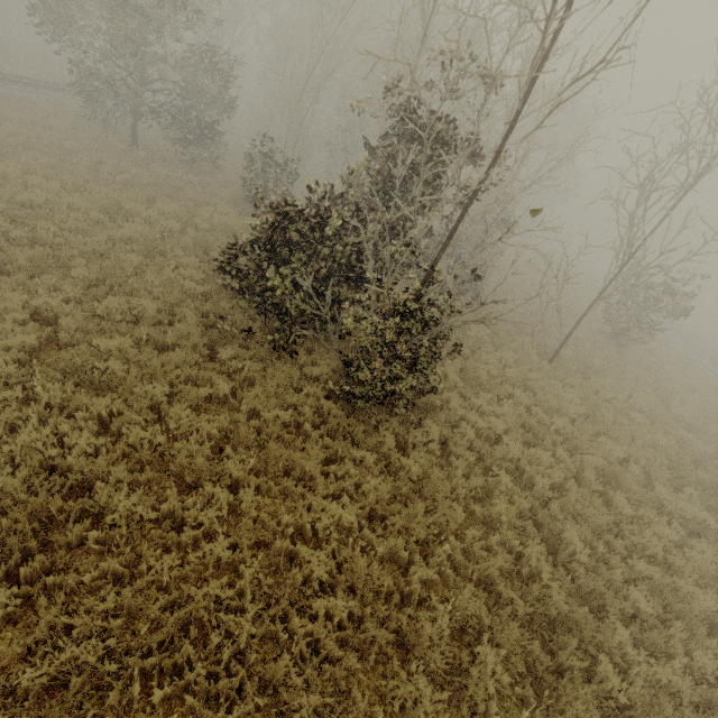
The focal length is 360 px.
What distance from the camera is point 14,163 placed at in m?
12.6

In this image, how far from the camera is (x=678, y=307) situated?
16906 millimetres

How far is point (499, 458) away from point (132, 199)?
48.9 feet

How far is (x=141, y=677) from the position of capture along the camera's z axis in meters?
3.71

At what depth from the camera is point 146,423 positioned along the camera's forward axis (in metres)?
5.98

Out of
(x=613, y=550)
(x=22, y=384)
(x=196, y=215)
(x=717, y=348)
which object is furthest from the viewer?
(x=717, y=348)

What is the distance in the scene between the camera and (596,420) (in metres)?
11.2

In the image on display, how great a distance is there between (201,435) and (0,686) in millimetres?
3372

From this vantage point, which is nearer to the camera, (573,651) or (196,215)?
(573,651)

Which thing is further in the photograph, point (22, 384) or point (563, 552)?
point (563, 552)

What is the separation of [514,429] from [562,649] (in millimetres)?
4958

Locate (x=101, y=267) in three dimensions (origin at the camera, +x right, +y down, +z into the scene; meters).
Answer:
(-6.24, -2.21, 8.70)

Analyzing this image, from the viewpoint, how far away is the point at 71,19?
1648 cm

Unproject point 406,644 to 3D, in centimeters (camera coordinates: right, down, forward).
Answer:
(62, 372, 467)

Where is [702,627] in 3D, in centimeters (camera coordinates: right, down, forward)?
(568, 444, 593)

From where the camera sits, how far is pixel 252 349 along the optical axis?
8422 mm

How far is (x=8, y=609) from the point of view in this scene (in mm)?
3572

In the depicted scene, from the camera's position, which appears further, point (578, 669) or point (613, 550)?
point (613, 550)

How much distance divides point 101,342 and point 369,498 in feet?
18.6

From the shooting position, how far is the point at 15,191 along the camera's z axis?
10.7 metres

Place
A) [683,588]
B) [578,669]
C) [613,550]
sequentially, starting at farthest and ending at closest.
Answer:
[613,550]
[683,588]
[578,669]

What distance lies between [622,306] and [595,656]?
18.4 metres

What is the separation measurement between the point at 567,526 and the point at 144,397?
8.02 metres
